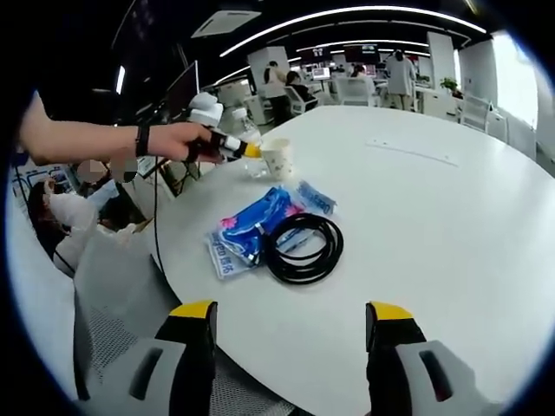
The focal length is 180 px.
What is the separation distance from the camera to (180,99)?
48.9cm

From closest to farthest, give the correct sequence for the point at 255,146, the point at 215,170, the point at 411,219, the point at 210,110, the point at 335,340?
the point at 335,340 → the point at 411,219 → the point at 210,110 → the point at 255,146 → the point at 215,170

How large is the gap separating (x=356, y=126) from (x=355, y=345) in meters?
0.68

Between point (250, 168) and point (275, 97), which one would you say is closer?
point (250, 168)

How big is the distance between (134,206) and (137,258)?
4.768 feet

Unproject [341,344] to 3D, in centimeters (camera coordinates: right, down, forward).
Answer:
(5.7, 13.5, 15.4)

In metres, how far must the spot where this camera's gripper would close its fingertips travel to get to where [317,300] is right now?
0.09

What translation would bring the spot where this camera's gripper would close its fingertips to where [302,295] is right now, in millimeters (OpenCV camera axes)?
(7, 40, 82)

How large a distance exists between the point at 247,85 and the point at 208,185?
190.05 inches

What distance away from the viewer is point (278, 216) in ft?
0.94

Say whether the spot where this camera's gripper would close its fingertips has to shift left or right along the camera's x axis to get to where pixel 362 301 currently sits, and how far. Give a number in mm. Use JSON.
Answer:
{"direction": "right", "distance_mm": 76}

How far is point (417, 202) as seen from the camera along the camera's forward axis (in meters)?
0.27

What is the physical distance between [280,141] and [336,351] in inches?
15.88

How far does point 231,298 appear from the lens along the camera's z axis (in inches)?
8.88

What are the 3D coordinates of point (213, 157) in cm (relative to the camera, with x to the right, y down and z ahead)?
(-15.3, -12.5, 34.7)

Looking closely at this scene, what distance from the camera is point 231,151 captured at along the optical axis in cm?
34.5

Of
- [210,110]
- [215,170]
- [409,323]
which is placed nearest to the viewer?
[409,323]

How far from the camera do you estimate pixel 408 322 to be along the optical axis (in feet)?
0.23

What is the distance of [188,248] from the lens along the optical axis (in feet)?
1.05

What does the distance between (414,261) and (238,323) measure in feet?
0.80

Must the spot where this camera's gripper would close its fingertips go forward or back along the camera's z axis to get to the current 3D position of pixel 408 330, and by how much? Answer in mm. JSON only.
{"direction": "back", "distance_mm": 64}

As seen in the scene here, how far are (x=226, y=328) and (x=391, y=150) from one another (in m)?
0.54

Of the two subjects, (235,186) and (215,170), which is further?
(215,170)

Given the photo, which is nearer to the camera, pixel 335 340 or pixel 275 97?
pixel 335 340

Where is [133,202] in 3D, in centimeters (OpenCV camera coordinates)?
(-144.5, -13.9, 126.4)

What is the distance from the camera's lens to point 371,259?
22.0 centimetres

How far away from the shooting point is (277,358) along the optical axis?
15.6cm
